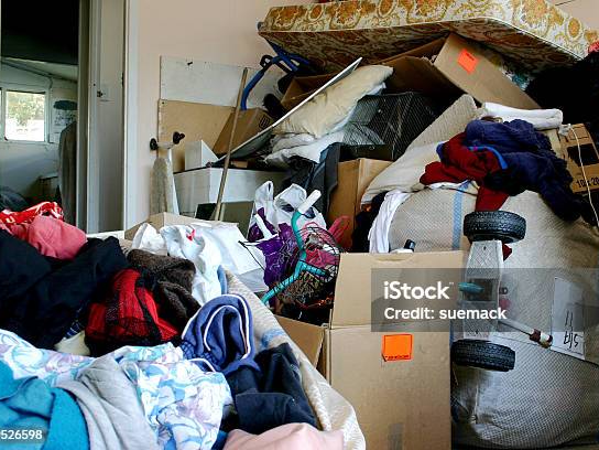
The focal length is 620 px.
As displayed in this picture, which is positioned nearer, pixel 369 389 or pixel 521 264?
pixel 369 389

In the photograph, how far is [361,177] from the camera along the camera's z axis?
8.64 feet

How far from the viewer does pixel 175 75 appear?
361 centimetres

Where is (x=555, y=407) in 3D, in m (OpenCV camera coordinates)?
(0.77, 0.55, 1.84)

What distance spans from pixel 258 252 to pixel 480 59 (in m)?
1.45

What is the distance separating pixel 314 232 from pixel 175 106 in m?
1.94

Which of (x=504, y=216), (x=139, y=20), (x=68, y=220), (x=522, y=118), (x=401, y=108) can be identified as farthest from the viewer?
(x=68, y=220)

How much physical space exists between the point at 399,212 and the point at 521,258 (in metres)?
0.44

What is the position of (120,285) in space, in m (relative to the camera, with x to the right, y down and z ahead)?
(-0.35, 0.12, 1.20)

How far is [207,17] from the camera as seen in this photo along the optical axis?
3.70 metres

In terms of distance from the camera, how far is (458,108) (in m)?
2.47

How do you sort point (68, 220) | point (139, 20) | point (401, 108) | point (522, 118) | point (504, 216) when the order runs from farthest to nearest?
point (68, 220), point (139, 20), point (401, 108), point (522, 118), point (504, 216)

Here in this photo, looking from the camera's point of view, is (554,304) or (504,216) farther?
(554,304)

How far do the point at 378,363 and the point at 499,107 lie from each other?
49.3 inches

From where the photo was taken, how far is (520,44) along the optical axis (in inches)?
106

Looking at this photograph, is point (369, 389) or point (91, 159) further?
point (91, 159)

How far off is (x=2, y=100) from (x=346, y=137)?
4.32 metres

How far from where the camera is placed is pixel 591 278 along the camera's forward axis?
6.51 ft

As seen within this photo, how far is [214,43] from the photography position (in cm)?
372

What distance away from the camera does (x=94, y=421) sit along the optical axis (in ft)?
2.61

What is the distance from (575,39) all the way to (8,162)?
16.8 feet

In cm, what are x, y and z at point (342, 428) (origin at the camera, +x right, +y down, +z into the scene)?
(7, 33, 99)

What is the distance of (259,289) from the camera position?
2012 mm
